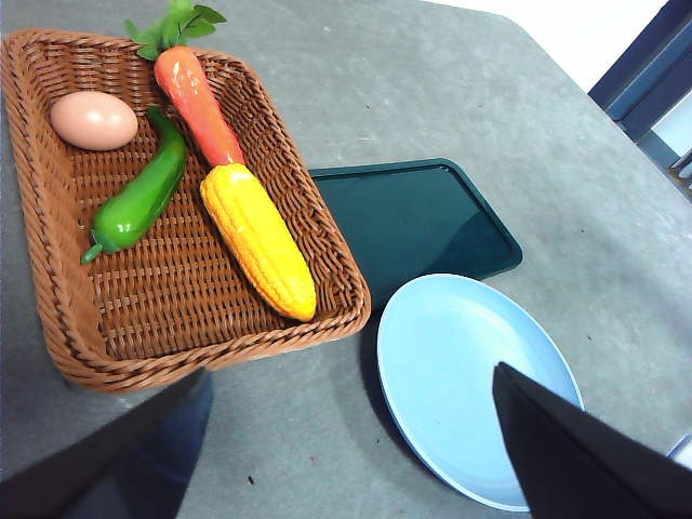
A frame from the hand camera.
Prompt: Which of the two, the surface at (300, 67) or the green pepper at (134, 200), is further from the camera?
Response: My answer is the surface at (300, 67).

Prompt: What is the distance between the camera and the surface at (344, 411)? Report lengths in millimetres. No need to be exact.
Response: About 361 millimetres from the camera.

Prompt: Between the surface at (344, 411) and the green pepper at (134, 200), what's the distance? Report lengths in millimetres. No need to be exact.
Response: I get 210 millimetres.

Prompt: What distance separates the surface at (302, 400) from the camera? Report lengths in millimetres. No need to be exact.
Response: Approximately 352 millimetres.

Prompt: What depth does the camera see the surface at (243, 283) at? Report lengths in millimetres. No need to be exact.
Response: Approximately 374 millimetres.

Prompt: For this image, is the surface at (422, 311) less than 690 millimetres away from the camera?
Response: Yes.

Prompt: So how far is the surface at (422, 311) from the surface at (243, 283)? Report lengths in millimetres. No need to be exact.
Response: About 163 millimetres.

